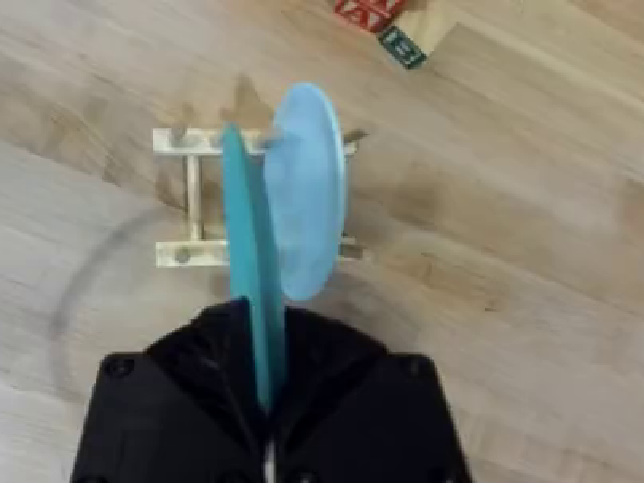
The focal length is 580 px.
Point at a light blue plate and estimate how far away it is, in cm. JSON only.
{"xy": [306, 164], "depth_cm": 30.4}
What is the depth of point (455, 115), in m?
0.395
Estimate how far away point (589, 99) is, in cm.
41.1
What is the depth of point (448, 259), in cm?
40.3
